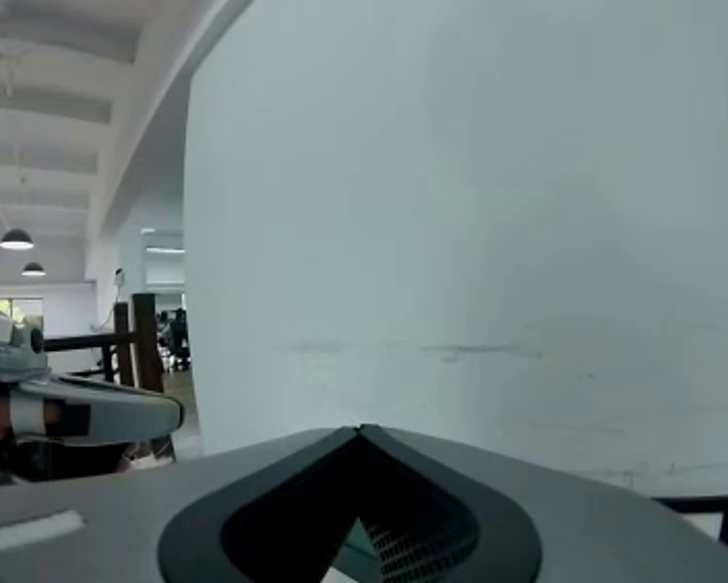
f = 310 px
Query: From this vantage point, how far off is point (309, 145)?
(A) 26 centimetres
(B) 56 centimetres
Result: B
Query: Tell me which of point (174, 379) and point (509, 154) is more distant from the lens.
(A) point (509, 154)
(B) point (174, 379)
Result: B
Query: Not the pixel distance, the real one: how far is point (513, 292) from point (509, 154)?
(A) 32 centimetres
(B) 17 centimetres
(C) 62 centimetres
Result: B
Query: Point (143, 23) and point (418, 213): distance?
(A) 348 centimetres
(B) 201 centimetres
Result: A
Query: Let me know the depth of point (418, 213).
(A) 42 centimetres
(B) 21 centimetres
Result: A
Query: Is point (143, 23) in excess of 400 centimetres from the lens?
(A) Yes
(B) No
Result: B
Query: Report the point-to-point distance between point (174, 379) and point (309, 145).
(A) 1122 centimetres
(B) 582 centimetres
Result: B
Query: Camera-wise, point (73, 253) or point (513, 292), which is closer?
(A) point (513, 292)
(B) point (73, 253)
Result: A
